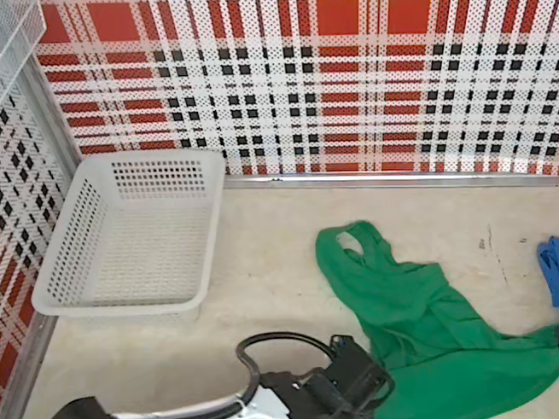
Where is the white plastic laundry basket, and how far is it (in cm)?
(134, 234), 115.2 cm
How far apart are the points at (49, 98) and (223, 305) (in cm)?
48.2
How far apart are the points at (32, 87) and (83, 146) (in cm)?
17.2
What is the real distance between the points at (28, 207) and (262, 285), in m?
0.430
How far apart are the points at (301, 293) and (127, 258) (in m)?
0.316
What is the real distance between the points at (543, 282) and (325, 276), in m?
0.377
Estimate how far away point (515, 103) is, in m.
1.165
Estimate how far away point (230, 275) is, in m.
1.100
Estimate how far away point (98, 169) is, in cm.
114.2
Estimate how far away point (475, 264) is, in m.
1.112
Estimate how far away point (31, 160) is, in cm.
109.8
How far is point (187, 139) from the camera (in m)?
1.222
